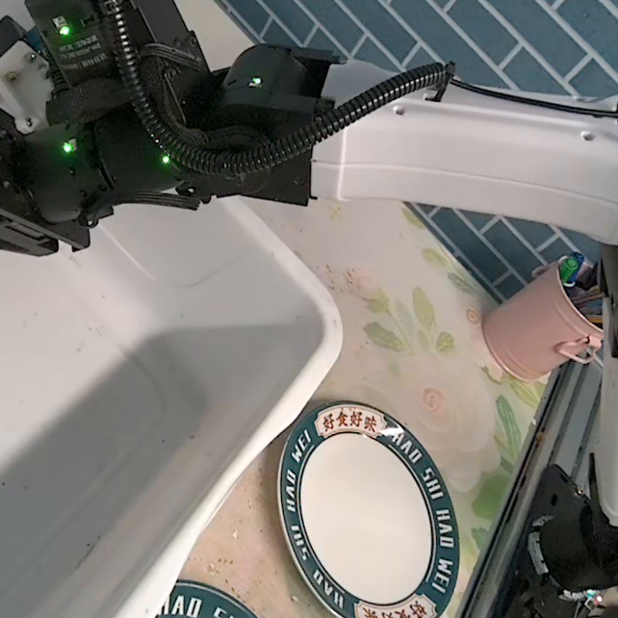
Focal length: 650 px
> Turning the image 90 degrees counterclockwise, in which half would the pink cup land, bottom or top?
top
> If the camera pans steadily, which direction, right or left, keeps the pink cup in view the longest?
right
